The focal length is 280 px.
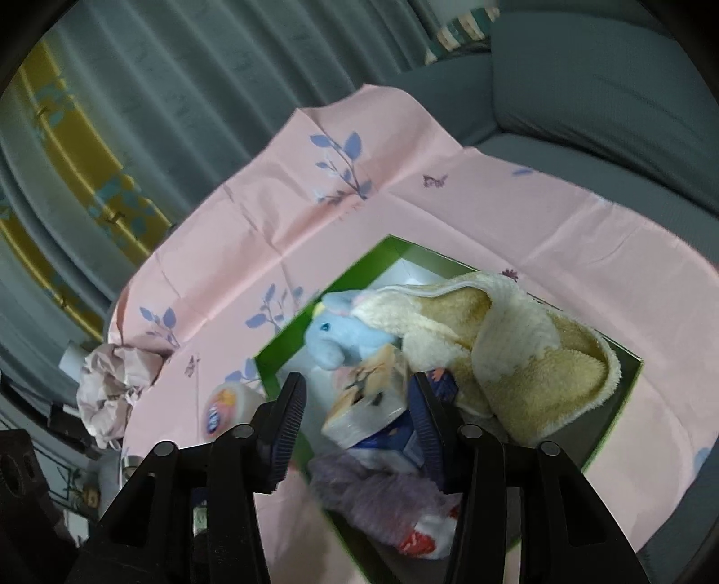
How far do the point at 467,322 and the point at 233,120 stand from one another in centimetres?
101.1

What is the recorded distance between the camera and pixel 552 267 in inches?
9.85

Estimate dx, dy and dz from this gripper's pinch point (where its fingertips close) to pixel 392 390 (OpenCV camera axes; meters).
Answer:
(0.019, 0.010, 0.019)

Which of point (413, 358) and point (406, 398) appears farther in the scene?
point (413, 358)

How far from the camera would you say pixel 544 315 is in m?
0.138

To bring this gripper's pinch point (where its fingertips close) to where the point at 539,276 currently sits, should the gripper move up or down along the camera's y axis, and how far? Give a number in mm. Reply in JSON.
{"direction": "up", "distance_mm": 70}

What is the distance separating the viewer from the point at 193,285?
0.556 meters

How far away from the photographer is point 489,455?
0.062m

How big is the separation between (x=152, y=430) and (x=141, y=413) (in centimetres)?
10.7

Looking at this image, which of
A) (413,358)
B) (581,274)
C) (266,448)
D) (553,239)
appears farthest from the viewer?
(553,239)

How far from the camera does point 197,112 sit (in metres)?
0.662

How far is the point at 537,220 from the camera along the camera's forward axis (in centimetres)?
30.3

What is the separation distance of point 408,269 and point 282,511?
0.300 meters

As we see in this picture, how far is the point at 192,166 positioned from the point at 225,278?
0.569 meters

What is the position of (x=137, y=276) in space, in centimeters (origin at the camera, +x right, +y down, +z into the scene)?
(-56.6, -8.0, 54.6)

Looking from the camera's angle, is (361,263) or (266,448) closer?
(266,448)

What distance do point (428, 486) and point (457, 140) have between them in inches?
26.45

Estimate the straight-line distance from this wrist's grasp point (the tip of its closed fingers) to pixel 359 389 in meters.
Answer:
0.037

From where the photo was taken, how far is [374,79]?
0.831 metres

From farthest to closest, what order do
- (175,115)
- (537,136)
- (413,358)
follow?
(175,115) > (537,136) > (413,358)

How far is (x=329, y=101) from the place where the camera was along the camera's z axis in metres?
0.828

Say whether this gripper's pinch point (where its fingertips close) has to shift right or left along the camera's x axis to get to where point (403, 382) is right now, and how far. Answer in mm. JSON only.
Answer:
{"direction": "right", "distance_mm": 27}

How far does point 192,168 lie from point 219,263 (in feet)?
1.774

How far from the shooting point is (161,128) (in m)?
0.635

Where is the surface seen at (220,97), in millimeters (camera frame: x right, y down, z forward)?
(-472, -726, 667)

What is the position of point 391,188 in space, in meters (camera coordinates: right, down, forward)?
(0.069, -0.239, 0.519)

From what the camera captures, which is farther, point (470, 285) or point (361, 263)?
point (361, 263)
